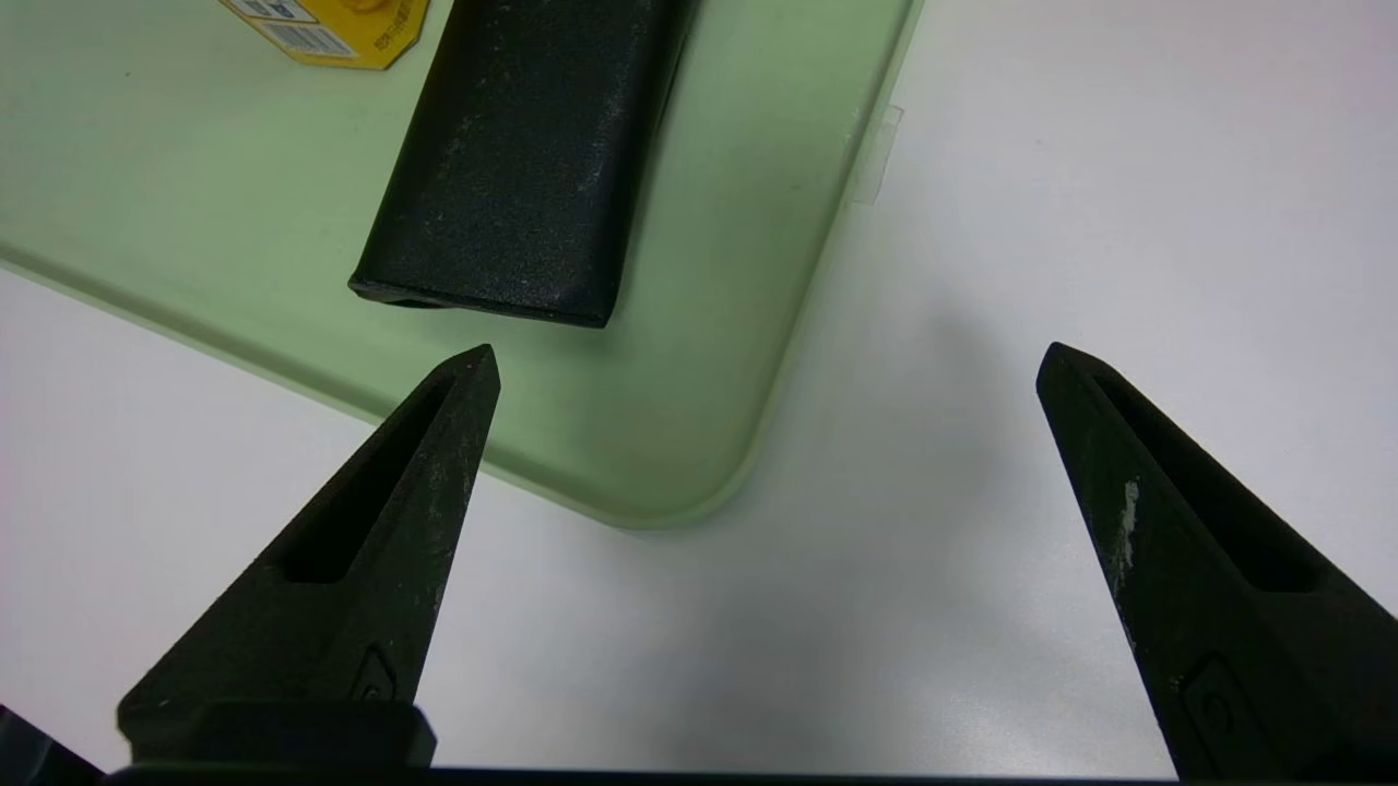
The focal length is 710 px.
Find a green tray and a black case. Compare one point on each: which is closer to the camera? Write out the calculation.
Green tray: pixel (197, 151), depth ≈ 26.1 cm
Black case: pixel (502, 225), depth ≈ 18.6 cm
Compare the depths: 18.6 < 26.1
Closer to the camera: black case
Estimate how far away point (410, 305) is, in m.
0.215
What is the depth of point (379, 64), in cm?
24.4
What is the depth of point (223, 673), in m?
0.062
